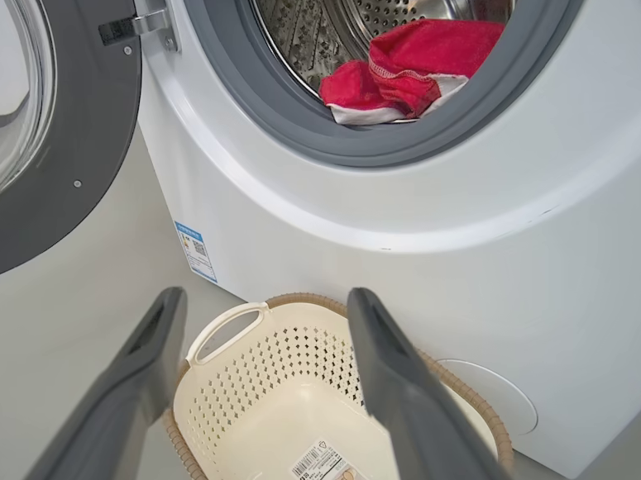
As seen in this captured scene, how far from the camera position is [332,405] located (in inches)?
19.90

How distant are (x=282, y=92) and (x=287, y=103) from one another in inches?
0.71

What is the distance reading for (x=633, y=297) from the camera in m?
0.288

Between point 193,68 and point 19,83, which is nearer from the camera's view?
point 19,83

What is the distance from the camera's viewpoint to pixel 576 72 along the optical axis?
251mm

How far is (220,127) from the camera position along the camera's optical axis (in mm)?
449

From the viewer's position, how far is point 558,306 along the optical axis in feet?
1.059

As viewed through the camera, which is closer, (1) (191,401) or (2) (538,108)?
(2) (538,108)

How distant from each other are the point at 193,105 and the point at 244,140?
81mm

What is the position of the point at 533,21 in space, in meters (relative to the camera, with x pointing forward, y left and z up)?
(0.243, -0.120, 0.125)

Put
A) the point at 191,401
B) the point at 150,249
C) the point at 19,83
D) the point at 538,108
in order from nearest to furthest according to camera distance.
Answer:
the point at 538,108 → the point at 19,83 → the point at 191,401 → the point at 150,249

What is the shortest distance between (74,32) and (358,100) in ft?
0.922

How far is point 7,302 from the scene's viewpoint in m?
0.649

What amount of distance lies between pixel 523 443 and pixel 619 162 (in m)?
0.306

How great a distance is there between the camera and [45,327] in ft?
1.980

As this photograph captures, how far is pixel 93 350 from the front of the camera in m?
0.570

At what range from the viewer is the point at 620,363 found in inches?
12.67

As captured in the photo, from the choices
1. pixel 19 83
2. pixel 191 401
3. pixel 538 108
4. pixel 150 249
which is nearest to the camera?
pixel 538 108

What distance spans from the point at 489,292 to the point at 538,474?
24.0cm

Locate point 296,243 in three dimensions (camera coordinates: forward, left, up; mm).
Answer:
(464, 29, -4)

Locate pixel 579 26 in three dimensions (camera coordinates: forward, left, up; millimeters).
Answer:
(237, -141, 117)

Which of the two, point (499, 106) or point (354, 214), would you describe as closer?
point (499, 106)
